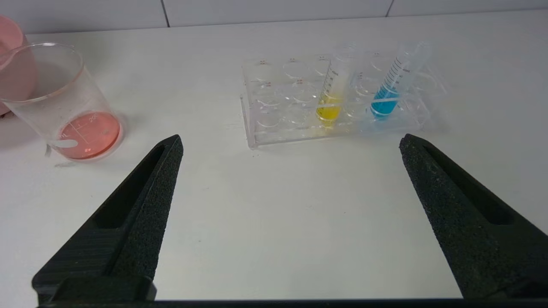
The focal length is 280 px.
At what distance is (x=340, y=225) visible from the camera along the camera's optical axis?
30.7 centimetres

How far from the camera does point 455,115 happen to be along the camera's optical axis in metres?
0.411

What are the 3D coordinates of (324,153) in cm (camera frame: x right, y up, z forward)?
(6.8, -0.2, 35.6)

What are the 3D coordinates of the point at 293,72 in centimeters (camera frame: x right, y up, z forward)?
(2.7, 9.3, 32.7)

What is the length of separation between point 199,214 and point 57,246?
5.58 inches

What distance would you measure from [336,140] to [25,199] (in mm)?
367

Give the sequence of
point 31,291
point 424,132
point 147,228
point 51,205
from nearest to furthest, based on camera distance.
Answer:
point 147,228 < point 31,291 < point 51,205 < point 424,132

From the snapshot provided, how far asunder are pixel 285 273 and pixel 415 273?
136mm

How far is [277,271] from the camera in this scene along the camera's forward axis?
276 mm

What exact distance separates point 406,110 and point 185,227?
1.121 feet

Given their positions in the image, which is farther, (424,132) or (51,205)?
(424,132)

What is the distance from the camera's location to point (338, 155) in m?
0.355

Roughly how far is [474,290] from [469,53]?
563 mm

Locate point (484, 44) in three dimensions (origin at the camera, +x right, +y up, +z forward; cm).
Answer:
(40.0, 20.1, 51.1)

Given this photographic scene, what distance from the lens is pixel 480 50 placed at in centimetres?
50.2

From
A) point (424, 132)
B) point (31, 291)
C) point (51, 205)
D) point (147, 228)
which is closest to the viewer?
point (147, 228)

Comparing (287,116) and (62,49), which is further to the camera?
(287,116)

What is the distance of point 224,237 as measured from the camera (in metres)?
0.290

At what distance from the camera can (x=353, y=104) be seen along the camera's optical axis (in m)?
0.387

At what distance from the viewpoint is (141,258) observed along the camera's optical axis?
0.253 feet

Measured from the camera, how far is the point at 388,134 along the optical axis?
381mm

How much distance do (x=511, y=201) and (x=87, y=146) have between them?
1.675 ft
